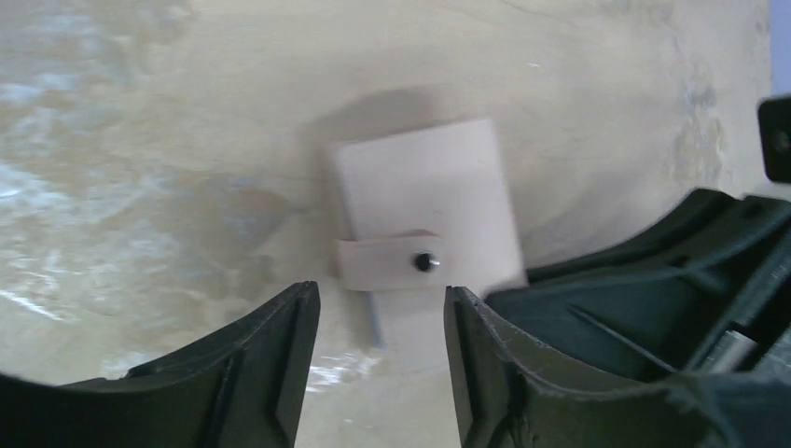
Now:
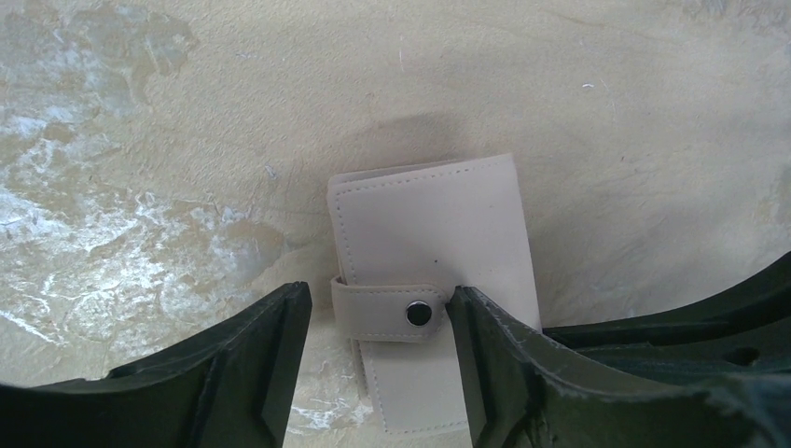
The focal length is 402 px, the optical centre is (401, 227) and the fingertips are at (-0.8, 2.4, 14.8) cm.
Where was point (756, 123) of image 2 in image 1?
[656, 99]
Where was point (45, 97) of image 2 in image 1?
[39, 63]
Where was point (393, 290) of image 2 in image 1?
[398, 242]
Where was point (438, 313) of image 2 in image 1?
[442, 259]
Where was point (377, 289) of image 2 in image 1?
[382, 242]
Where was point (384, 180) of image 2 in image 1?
[384, 142]
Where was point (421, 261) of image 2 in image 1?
[421, 213]
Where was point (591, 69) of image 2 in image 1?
[535, 51]
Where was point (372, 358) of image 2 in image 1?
[380, 308]
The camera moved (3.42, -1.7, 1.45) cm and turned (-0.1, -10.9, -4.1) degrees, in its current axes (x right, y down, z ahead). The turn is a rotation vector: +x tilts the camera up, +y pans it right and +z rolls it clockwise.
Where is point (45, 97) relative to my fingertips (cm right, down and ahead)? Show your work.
In image 1: (39, 63)
Lens distortion: small
Without the rotation = (39, 63) rotated by (0.1, 10.9, 4.1) degrees = (169, 64)
Parallax in x = 169 - 45 = 124 px
Pixels from centre = 169 - 401 = -232 px
Depth = (focal length * move right - pixels from centre * move ahead) / parallax = (402 * 3.42 - (-232) * 1.45) / 124 = (1374.84 - (-336.4)) / 124 = 1711.24 / 124 = 13.8 cm
Right of the camera ≈ -12.4 cm
Down from the camera ≈ -4.5 cm
From the fingertips = (right, down, depth) - fingertips = (-12.4, -4.5, 13.8) - (-0.8, 2.4, 14.8) = (-11.6, -6.9, -1.0) cm
Between the fingers? no
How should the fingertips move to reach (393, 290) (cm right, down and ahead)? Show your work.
In image 1: (398, 242)
Lens distortion: small
Without the rotation = (398, 242) rotated by (0.1, 10.9, 4.1) degrees = (474, 244)
Parallax in x = 474 - 393 = 81 px
Pixels from centre = 474 - 401 = 73 px
Depth = (focal length * move right - pixels from centre * move ahead) / parallax = (402 * 3.42 - 73 * 1.45) / 81 = (1374.84 - 105.85) / 81 = 1268.99 / 81 = 15.7 cm
Right of the camera = (x - centre x) * depth / focal length = (393 - 401) * 15.7 / 402 = -0.3 cm
Down from the camera = (y - centre y) * depth / focal length = (290 - 227) * 15.7 / 402 = 2.5 cm
From the fingertips = (right, down, depth) - fingertips = (-0.3, 2.5, 15.7) - (-0.8, 2.4, 14.8) = (0.5, 0.1, 0.9) cm
Between the fingers? yes
